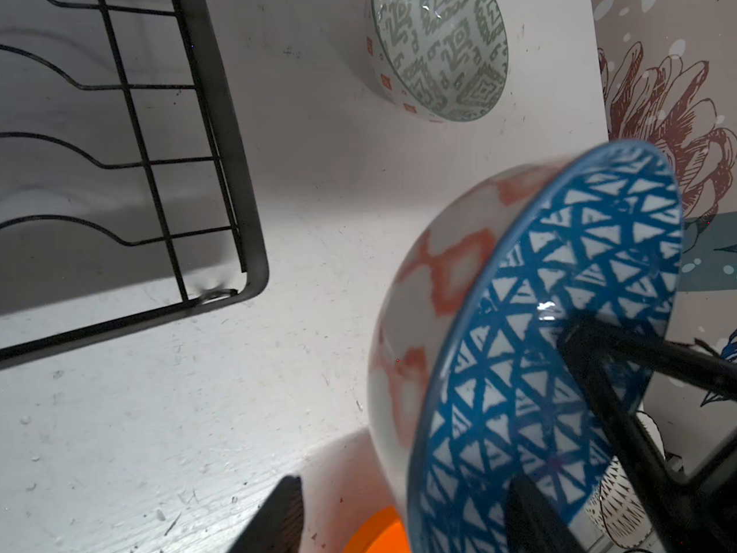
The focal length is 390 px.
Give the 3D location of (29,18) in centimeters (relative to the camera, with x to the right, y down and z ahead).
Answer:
(-16.0, -11.5, 19.9)

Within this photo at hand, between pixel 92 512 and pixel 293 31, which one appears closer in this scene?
pixel 92 512

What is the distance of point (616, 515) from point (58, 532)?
15.91 inches

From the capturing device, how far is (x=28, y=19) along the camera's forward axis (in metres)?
0.199

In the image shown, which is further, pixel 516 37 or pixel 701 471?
pixel 516 37

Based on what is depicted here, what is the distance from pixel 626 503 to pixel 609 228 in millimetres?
343

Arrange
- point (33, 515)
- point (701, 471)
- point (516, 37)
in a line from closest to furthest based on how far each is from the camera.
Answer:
point (701, 471) < point (33, 515) < point (516, 37)

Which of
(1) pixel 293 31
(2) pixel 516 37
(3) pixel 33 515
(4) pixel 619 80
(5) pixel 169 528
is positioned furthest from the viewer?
(4) pixel 619 80

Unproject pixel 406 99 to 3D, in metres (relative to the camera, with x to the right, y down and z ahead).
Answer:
(0.026, -0.109, 0.254)

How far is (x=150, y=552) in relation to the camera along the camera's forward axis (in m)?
0.221

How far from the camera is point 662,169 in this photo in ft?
0.364

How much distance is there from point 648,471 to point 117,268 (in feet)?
0.814

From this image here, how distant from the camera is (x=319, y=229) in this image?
0.271 meters

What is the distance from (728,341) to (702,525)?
1.546 feet

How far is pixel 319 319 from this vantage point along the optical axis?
269mm

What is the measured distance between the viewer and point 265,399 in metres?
0.251

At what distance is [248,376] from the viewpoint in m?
0.246

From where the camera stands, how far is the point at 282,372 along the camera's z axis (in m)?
0.256

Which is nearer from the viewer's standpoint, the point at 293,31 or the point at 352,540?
the point at 352,540

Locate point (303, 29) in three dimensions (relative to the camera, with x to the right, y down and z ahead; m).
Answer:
(-0.044, -0.159, 0.271)

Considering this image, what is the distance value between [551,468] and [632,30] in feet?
1.843

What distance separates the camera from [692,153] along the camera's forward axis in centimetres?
43.4

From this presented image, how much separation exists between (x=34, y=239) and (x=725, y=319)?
635 millimetres
